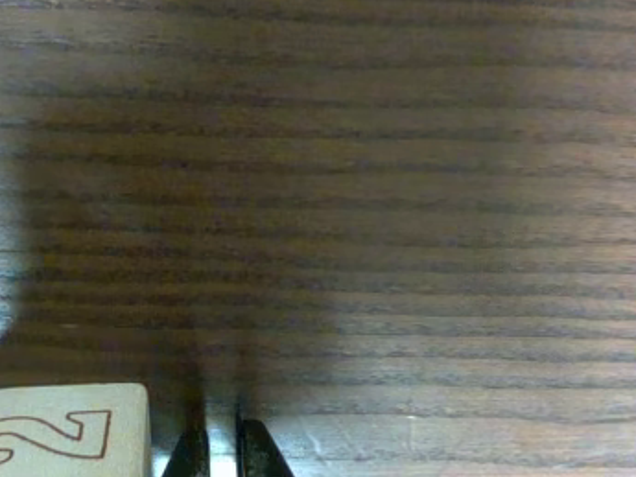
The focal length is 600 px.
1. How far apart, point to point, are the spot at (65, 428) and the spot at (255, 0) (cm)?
6.6 centimeters
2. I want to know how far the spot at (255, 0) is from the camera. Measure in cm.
8.5 centimeters
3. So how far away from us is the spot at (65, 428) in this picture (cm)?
7.8 centimeters
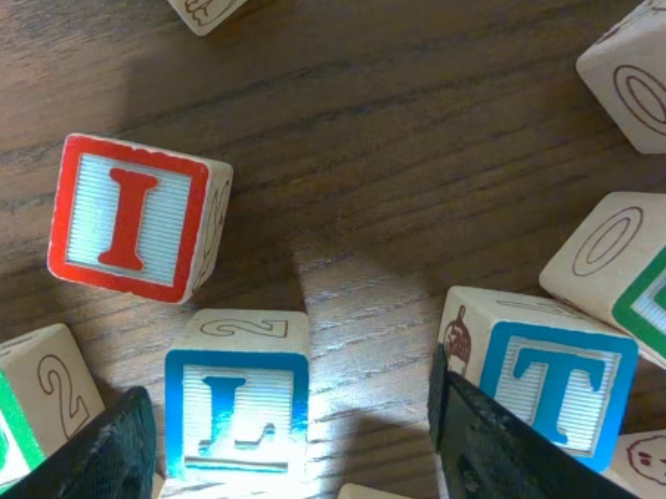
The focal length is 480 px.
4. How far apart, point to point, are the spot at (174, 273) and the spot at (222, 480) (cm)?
4.7 centimeters
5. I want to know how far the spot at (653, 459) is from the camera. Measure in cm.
12.6 centimeters
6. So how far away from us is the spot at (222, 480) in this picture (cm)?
10.1 centimeters
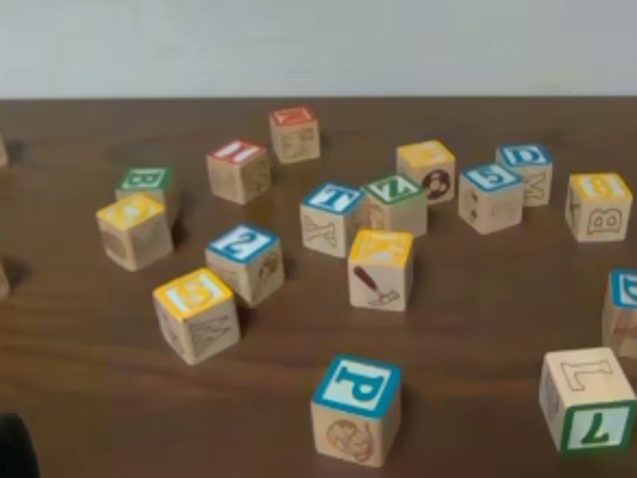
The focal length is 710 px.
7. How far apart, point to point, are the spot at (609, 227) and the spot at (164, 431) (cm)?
27.2 centimeters
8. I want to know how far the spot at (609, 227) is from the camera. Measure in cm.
40.8 centimeters
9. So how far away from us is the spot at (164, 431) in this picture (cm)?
32.2 centimeters
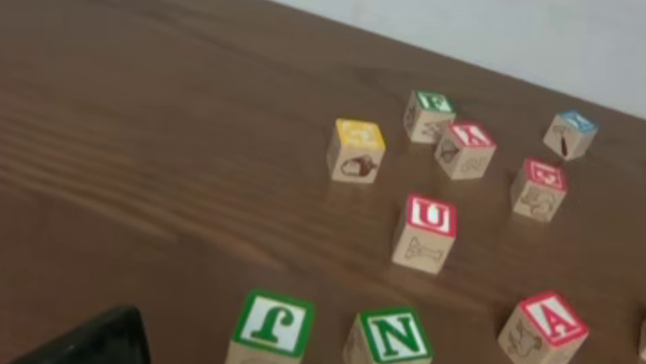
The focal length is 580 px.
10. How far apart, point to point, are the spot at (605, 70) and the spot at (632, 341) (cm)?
34.3 centimeters
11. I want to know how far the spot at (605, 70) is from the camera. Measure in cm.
57.9 centimeters
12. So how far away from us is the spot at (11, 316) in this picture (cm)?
27.8 centimeters
